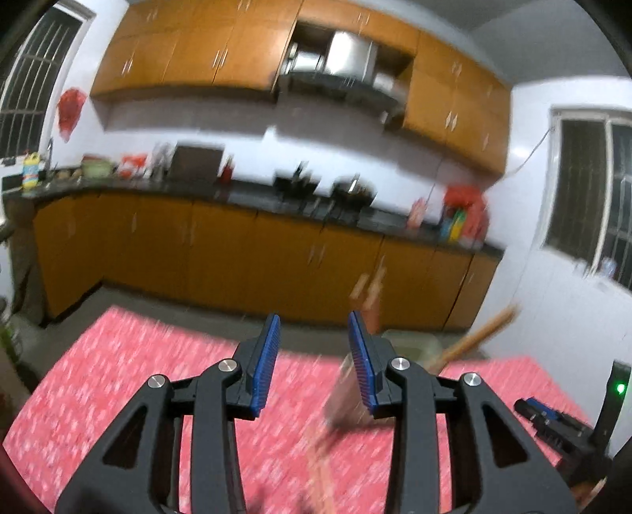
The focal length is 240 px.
Less than 0.17 metres between the lens and the spot at pixel (x=109, y=316)? (Y/N)
Answer:
N
Less than 0.85 metres between the lens and the spot at pixel (x=391, y=325)? (Y/N)
Answer:
N
Less than 4 metres between the lens and the spot at pixel (x=322, y=170)? (Y/N)
Answer:
Y
Less than 3 metres between the lens and the spot at pixel (x=202, y=167)? (Y/N)
Answer:
Y
Less than 4 metres between the lens and the spot at pixel (x=435, y=171)? (Y/N)
Answer:
Y
Less than 0.9 metres between the lens and the spot at pixel (x=237, y=282)? (Y/N)
Answer:
N
Length of the straight line joining the spot at pixel (x=202, y=167) and the spot at pixel (x=435, y=171)? (in meters)
Answer:
approximately 1.97 metres
